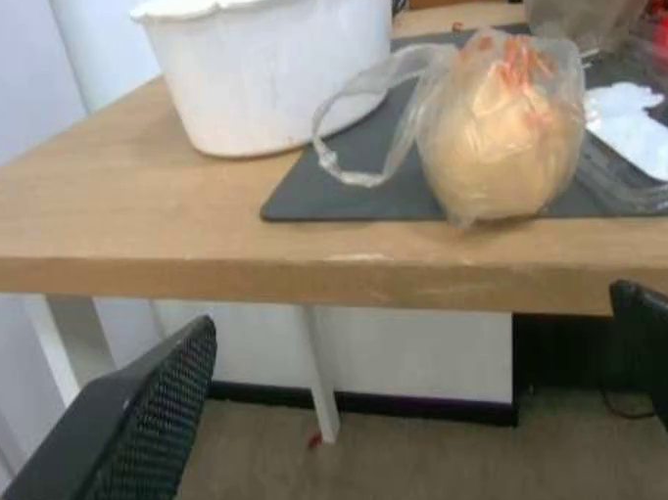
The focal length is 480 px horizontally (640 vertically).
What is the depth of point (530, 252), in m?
0.227
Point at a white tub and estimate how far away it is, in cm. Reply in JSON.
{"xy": [258, 44], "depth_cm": 33.2}
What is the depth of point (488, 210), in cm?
23.7
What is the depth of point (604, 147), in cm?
28.4
